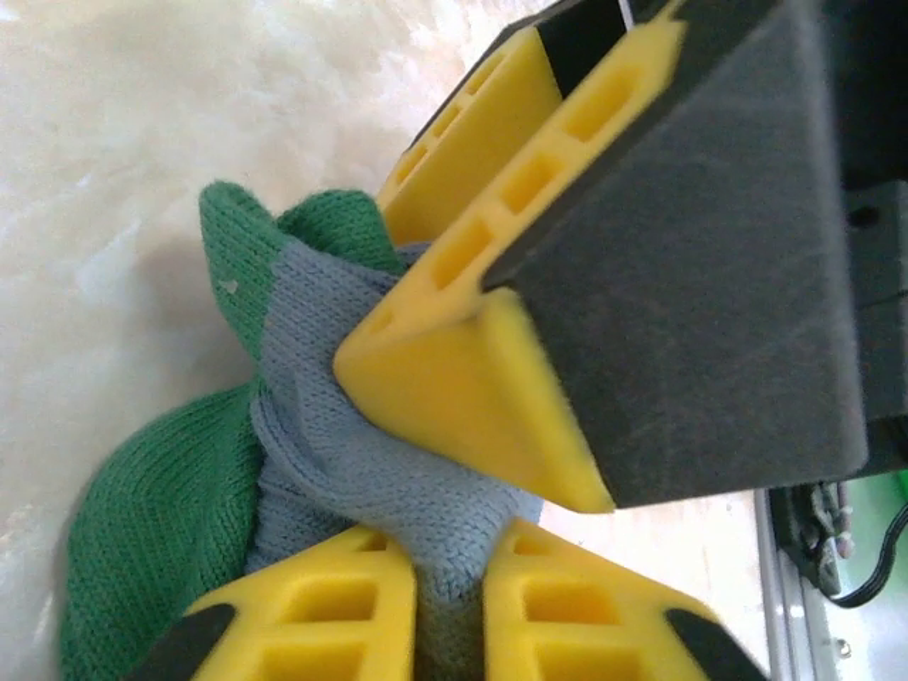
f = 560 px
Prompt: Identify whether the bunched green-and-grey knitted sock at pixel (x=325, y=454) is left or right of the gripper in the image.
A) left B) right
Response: A

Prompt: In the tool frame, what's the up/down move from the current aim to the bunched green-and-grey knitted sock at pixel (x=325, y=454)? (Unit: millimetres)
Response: up by 19 millimeters

